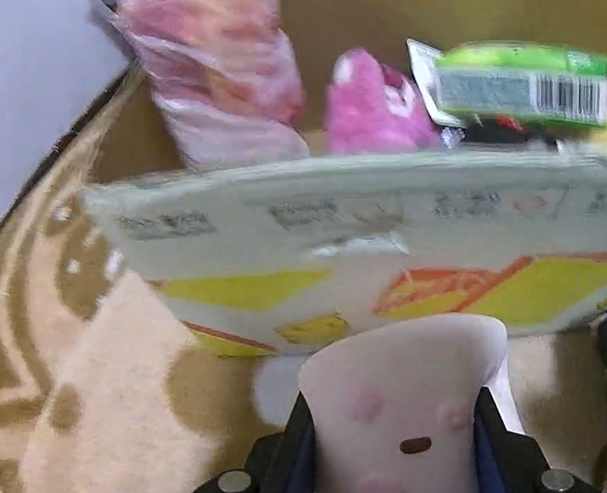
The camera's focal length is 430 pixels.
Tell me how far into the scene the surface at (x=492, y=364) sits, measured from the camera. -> About 100 millimeters.
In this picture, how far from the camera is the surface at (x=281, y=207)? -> About 100 millimeters.
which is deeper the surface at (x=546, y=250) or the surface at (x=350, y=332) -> The surface at (x=350, y=332).
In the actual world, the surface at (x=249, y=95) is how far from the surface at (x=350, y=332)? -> About 93 millimeters.
